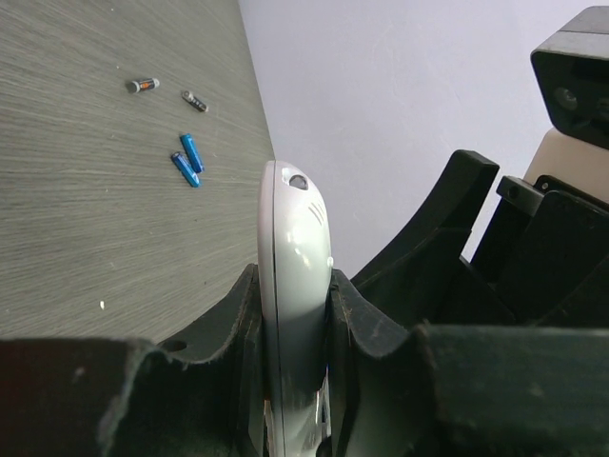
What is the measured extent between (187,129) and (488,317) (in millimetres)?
362

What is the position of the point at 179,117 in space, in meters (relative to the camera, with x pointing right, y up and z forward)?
(-0.136, 0.122, 0.401)

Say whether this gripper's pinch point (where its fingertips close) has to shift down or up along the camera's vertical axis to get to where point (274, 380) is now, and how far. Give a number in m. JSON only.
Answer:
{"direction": "down", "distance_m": 0.022}

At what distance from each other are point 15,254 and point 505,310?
240 millimetres

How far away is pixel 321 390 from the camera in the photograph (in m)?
0.11

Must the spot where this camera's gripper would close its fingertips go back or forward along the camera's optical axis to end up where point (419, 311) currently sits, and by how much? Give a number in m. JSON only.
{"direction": "forward", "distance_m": 0.036}

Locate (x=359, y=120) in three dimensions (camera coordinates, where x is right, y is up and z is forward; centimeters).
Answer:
(10.6, 21.7, 73.5)

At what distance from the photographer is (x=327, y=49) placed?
2.423 ft

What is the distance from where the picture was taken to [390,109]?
2.369 ft

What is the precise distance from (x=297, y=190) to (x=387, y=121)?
678 mm

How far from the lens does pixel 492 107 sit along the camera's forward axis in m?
0.69

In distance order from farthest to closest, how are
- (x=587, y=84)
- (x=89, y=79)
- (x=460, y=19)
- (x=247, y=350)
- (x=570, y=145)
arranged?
1. (x=460, y=19)
2. (x=89, y=79)
3. (x=570, y=145)
4. (x=587, y=84)
5. (x=247, y=350)

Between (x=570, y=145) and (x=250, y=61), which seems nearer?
(x=570, y=145)

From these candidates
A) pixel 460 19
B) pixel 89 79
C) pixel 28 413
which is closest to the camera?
pixel 28 413

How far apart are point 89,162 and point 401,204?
57.8 centimetres

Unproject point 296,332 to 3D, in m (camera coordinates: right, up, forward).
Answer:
(-0.002, -0.027, 0.100)

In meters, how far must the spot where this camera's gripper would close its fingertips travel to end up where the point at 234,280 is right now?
0.31

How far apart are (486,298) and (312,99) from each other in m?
0.66

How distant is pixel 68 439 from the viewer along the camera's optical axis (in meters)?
0.03

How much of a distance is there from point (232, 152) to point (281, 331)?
46.2 centimetres

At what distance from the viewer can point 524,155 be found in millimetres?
681

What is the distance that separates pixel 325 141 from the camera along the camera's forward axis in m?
0.75

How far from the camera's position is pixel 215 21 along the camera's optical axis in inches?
22.71

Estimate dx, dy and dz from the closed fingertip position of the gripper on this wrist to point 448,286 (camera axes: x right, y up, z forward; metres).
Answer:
(0.074, -0.009, 0.034)

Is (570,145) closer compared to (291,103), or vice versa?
(570,145)

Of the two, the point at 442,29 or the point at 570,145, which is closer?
the point at 570,145

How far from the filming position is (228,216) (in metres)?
0.47
